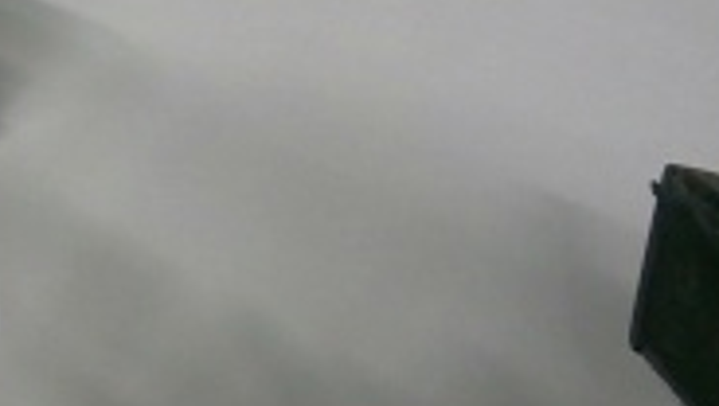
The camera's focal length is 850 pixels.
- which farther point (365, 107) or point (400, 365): Point (365, 107)
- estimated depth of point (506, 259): 5.3 inches
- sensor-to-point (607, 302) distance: 5.2 inches
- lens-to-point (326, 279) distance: 5.2 inches
